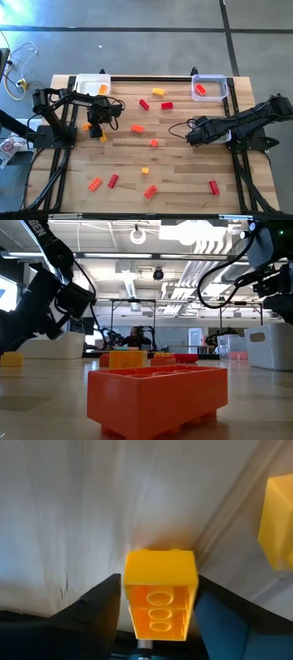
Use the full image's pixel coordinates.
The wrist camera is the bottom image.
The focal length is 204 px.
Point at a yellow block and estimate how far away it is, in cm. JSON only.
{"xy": [159, 570], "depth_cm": 9.2}
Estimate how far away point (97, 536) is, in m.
0.102
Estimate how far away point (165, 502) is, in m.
0.085
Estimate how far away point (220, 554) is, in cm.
10.5
